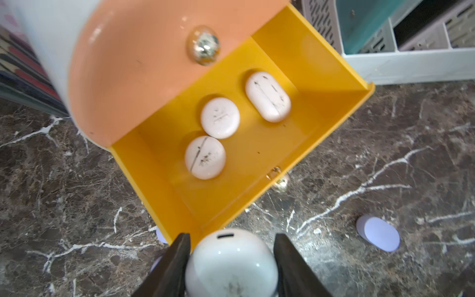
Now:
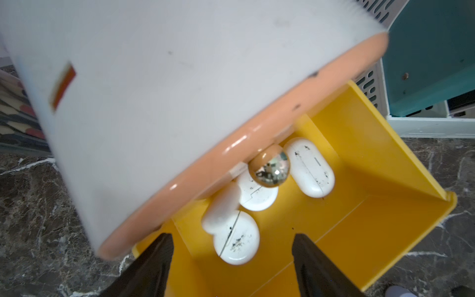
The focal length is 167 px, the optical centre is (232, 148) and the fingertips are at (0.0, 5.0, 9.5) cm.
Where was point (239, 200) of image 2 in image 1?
[204, 129]
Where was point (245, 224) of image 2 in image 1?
[212, 144]
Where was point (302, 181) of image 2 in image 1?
[261, 106]
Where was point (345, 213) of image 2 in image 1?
[303, 134]
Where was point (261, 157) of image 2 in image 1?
[193, 34]
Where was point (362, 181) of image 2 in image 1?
[315, 104]
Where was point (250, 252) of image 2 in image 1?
[217, 166]
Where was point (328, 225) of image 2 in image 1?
[288, 146]
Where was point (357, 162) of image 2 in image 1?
[309, 87]
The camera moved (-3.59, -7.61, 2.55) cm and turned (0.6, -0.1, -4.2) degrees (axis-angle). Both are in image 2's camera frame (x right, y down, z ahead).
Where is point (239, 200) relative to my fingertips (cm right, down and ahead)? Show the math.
In image 1: (204, 129)
Lens distortion: small
With the camera's turn undone = (204, 129) rotated by (-0.6, 0.1, 4.2) degrees = (206, 129)
Parallax in y = 129 - 200 = -71 px
Pixels from centre = 129 - 148 = -19 px
Depth = (focal length * move down - pixels from centre * move ahead) / parallax = (167 * (-7.61) - (-19) * 2.55) / (-71) = (-1270.87 - (-48.45)) / (-71) = -1222.42 / (-71) = 17.2 cm
Right of the camera ~ 0.7 cm
Down from the camera ~ 5.1 cm
Offset = (right, down, depth) - fingertips = (0.7, 5.1, 17.2) - (0.0, 5.0, 9.5) = (0.7, 0.1, 7.7) cm
Between the fingers? no
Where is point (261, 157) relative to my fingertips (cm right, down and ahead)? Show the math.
In image 1: (193, 34)
Lens distortion: small
With the camera's turn undone = (193, 34) rotated by (-0.6, 0.1, 4.2) degrees = (202, 34)
Parallax in y = 34 - 157 = -123 px
Pixels from centre = 34 - 148 = -114 px
Depth = (focal length * move down - pixels from centre * move ahead) / parallax = (167 * (-7.61) - (-114) * 2.55) / (-123) = (-1270.87 - (-290.7)) / (-123) = -980.17 / (-123) = 8.0 cm
Right of the camera = (x - centre x) * depth / focal length = (261 - 232) * 8.0 / 167 = 1.4 cm
Down from the camera = (y - centre y) * depth / focal length = (157 - 148) * 8.0 / 167 = 0.4 cm
Offset = (right, down, depth) - fingertips = (1.4, 0.4, 8.0) - (0.0, 5.0, 9.5) = (1.4, -4.6, -1.5) cm
Between the fingers? no
